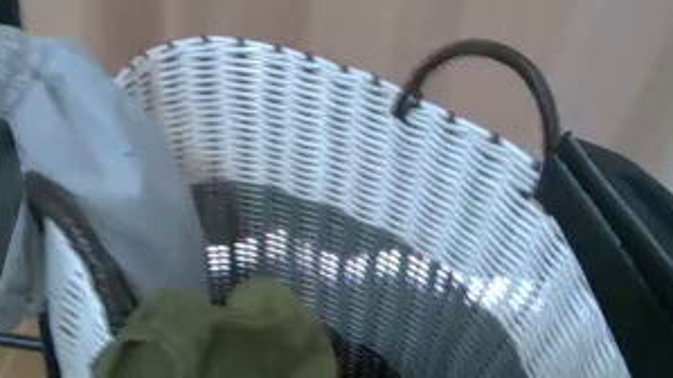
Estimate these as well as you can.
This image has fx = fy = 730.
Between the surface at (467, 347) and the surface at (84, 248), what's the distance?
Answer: 333 millimetres
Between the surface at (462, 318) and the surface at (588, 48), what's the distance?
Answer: 411 millimetres
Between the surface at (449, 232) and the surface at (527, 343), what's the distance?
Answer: 109 millimetres
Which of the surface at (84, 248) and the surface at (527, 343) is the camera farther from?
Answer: the surface at (527, 343)
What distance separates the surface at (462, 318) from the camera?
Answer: 594 millimetres
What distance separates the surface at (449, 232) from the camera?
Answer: 598 millimetres
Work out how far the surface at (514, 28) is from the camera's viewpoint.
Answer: 899 millimetres
